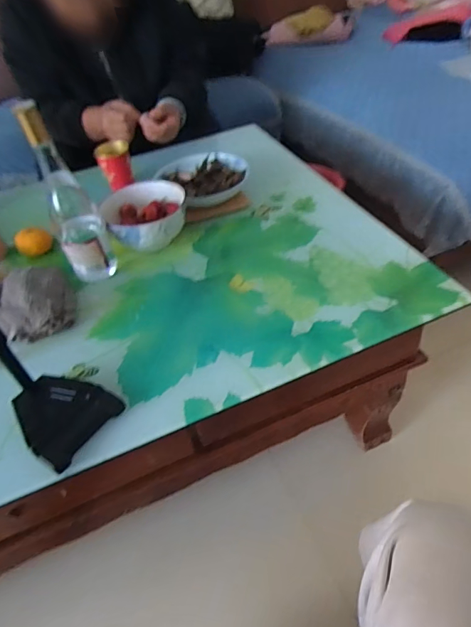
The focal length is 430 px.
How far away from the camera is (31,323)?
0.652 metres

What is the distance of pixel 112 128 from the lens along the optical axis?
1.038m

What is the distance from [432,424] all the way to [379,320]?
1.905 ft

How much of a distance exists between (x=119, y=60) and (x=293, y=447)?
1.028 m

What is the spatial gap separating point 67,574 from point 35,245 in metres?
0.557

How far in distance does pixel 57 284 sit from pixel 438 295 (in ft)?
1.952

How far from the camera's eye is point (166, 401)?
546 millimetres

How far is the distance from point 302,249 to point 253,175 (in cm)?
27.4

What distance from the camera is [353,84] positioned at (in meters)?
1.398

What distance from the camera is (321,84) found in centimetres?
148.1

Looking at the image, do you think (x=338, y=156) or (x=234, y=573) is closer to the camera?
(x=234, y=573)

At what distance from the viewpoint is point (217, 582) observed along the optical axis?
84.7 cm

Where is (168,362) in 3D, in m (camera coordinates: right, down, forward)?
(-0.088, 0.066, 0.586)

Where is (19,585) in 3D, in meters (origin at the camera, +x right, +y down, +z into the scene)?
(-0.330, 0.419, 0.684)

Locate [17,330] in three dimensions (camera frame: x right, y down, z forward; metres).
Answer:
(-0.321, 0.026, 0.662)

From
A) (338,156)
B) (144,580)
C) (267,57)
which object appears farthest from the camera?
(267,57)

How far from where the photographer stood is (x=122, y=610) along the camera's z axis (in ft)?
2.513

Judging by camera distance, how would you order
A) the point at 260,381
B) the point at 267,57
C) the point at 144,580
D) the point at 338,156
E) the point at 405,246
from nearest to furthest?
the point at 260,381 < the point at 405,246 < the point at 144,580 < the point at 338,156 < the point at 267,57

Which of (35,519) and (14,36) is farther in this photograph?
(14,36)

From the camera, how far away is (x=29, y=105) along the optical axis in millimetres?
605

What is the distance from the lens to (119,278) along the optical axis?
0.762 metres

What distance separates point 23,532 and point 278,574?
53.2 centimetres

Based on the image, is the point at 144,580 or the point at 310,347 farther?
the point at 144,580
